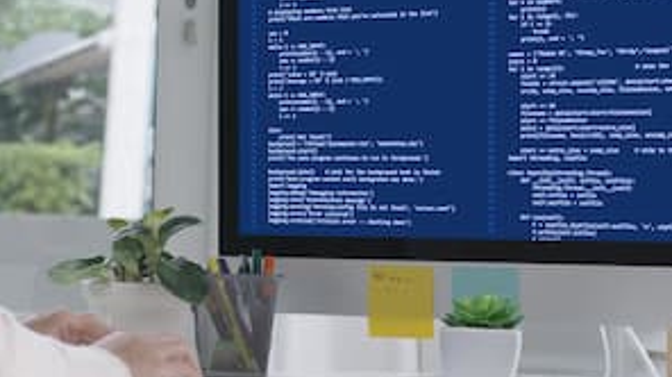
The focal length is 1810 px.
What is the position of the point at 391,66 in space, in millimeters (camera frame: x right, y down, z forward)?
(61, -133, 1982)

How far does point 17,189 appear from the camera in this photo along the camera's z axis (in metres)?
4.17

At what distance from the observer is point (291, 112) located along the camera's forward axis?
2.03 metres

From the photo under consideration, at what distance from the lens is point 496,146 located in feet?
6.37

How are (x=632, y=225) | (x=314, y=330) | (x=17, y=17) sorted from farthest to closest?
(x=17, y=17) > (x=314, y=330) > (x=632, y=225)

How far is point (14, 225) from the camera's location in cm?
301

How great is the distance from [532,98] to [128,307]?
49 centimetres

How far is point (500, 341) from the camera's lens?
1.79m

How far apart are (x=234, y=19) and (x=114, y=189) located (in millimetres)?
1234

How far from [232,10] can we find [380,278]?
1.15 feet

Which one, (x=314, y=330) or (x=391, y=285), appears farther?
(x=314, y=330)

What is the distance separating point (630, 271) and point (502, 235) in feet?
0.47

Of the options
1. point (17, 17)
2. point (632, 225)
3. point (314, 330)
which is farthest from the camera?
point (17, 17)

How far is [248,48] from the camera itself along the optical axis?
2054 mm

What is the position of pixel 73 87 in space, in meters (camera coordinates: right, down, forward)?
(-0.58, -0.22, 3.98)

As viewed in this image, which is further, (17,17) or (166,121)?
(17,17)

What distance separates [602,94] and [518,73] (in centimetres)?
9

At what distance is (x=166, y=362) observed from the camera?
1576 millimetres

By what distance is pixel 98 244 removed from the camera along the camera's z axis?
301 cm

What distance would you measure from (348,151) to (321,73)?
9cm

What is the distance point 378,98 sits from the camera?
1.99 m

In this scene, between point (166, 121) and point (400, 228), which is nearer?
point (400, 228)

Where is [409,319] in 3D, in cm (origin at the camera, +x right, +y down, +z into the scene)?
(8, 14, 198)
